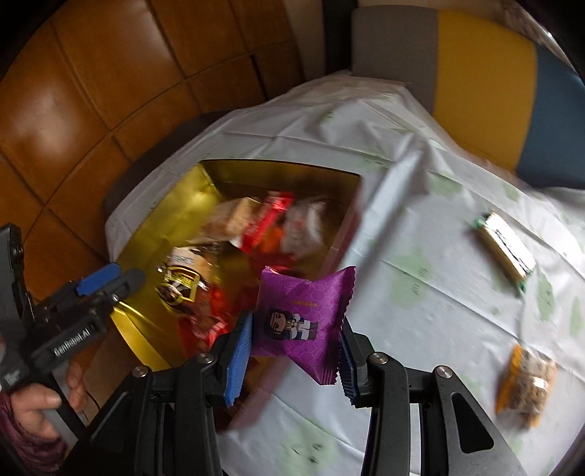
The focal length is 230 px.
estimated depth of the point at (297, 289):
102 mm
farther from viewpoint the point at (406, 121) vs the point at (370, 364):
The point at (406, 121)
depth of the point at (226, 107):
886 mm
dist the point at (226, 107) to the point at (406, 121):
876 mm
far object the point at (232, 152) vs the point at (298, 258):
The point at (232, 152)
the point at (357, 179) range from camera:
223 mm
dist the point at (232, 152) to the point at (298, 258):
328 mm
